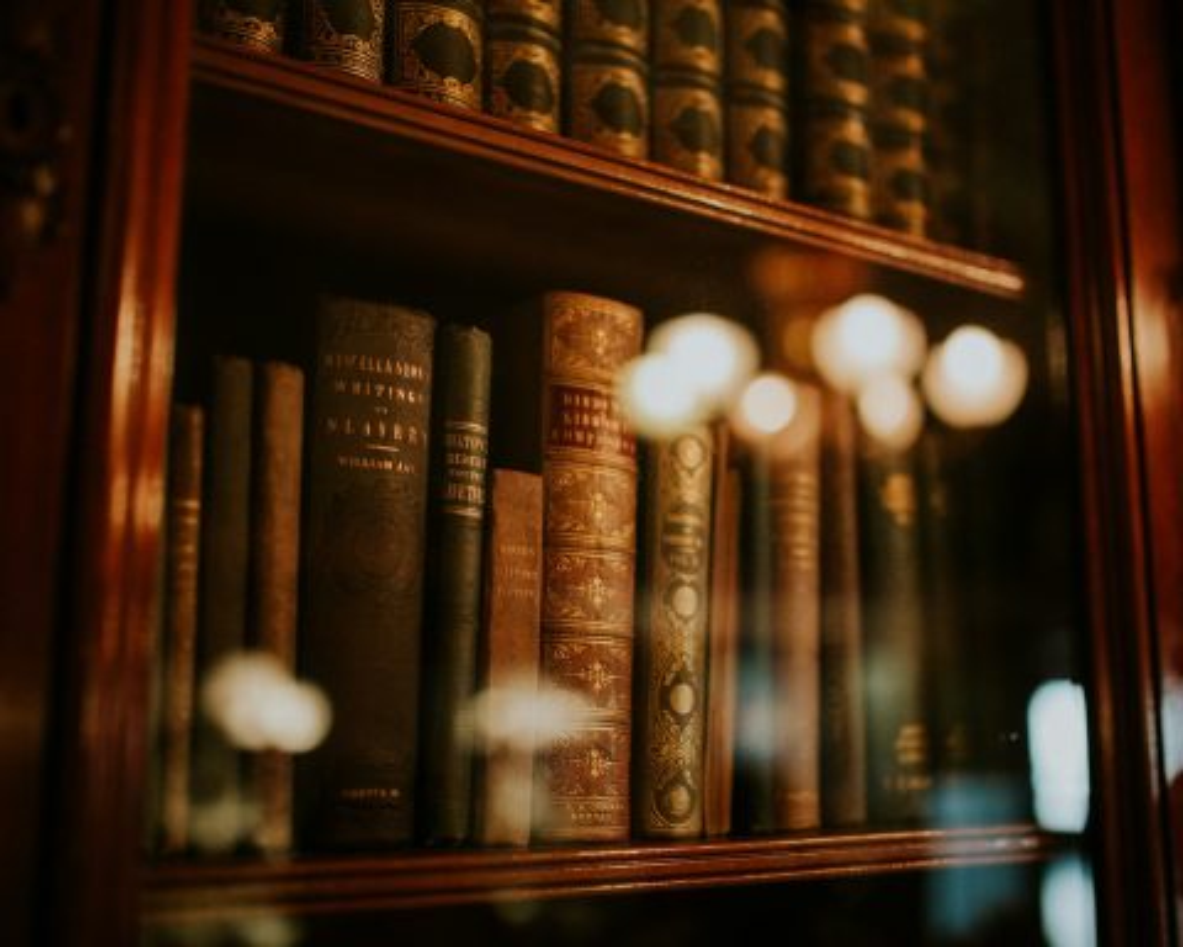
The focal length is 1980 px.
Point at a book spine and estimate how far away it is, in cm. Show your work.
Position in the image: (590, 565)
Edges: (585, 837), (590, 299)
Size in pixels = √((590 - 585)² + (837 - 299)²) = 538 px
Actual size ≈ 23.7 cm
Depth = focal length × actual size / size in pixels = 1980 × 23.7 / 538 = 87.2 cm
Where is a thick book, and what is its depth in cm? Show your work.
Position in the image: (368, 568)
Edges: (358, 844), (373, 302)
Size in pixels = √((373 - 358)² + (844 - 302)²) = 542 px
Actual size ≈ 22.4 cm
Depth = focal length × actual size / size in pixels = 1980 × 22.4 / 542 = 81.8 cm
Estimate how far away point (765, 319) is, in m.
0.955
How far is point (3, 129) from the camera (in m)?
0.686
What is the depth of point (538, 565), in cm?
85.7
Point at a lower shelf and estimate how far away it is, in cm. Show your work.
Position in the image: (558, 869)
Edges: (144, 906), (1061, 839)
Size in pixels = √((1061 - 144)² + (906 - 839)²) = 919 px
Actual size ≈ 37.1 cm
Depth = focal length × actual size / size in pixels = 1980 × 37.1 / 919 = 79.9 cm
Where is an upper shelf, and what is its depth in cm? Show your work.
Position in the image: (494, 186)
Edges: (191, 127), (1019, 282)
Size in pixels = √((1019 - 191)² + (282 - 127)²) = 842 px
Actual size ≈ 36.1 cm
Depth = focal length × actual size / size in pixels = 1980 × 36.1 / 842 = 84.9 cm
